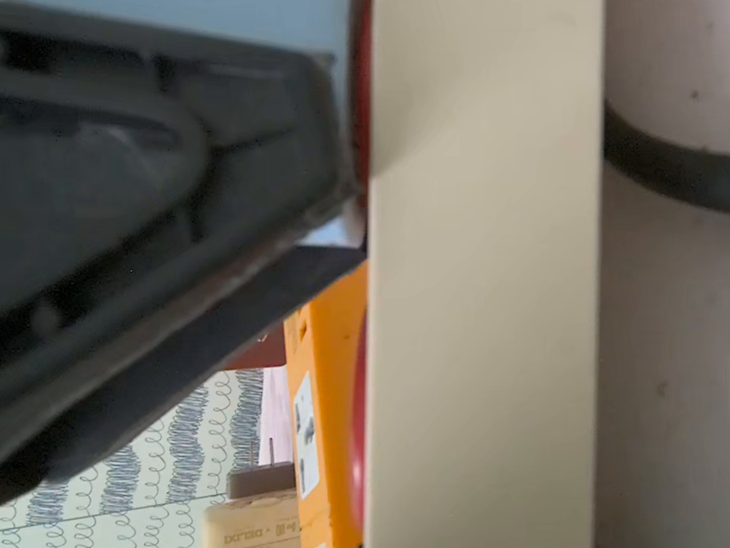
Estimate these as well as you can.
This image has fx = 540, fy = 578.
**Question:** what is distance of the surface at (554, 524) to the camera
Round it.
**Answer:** 7 cm

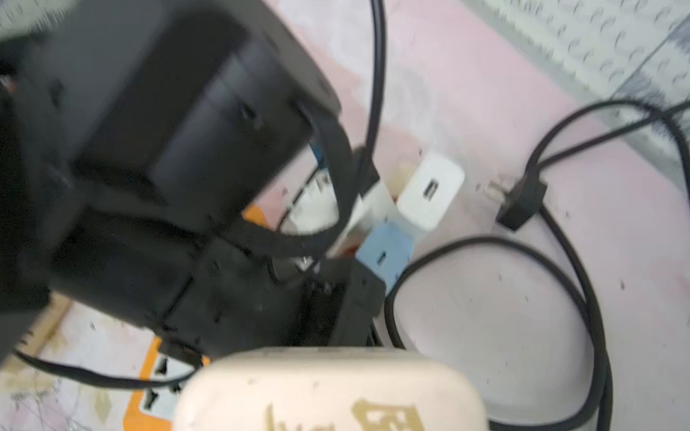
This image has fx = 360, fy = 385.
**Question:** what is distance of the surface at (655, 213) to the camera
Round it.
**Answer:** 32 cm

